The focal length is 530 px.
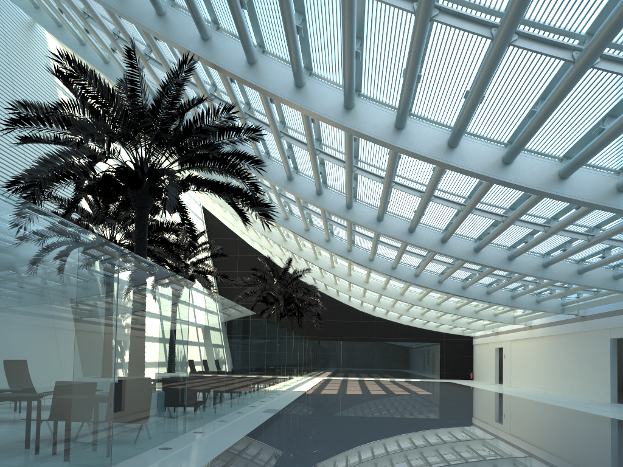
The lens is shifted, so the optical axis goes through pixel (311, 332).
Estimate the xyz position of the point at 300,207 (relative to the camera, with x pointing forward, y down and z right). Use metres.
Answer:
(18.14, -4.28, -0.38)

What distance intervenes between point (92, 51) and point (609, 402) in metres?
20.4

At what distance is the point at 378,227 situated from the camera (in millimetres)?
15164

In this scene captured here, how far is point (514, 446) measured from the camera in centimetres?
881

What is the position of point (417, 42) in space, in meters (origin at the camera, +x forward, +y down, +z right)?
(6.62, -3.62, 1.32)

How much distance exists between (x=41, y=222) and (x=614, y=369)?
19.0m

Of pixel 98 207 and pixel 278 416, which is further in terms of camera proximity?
pixel 98 207

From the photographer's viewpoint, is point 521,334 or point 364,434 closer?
point 364,434

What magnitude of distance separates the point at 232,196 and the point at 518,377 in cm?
2324

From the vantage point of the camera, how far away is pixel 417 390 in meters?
25.1

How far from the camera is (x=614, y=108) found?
285 inches

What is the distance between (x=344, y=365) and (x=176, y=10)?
100.0 ft

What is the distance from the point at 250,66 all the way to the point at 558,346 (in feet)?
62.5

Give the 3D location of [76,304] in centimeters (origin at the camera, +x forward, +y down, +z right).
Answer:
(545, -28, -241)

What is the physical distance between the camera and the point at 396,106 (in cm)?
920

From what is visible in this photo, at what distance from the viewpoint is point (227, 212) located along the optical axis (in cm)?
3425

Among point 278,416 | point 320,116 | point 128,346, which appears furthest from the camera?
point 278,416

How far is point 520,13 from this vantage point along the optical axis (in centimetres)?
554

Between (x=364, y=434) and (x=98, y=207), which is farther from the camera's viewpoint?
(x=98, y=207)

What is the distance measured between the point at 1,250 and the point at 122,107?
245 inches

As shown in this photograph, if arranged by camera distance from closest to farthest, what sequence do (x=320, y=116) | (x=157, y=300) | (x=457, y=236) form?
(x=157, y=300) < (x=320, y=116) < (x=457, y=236)

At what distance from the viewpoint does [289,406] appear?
1515 cm

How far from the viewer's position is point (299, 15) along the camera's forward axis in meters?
7.83
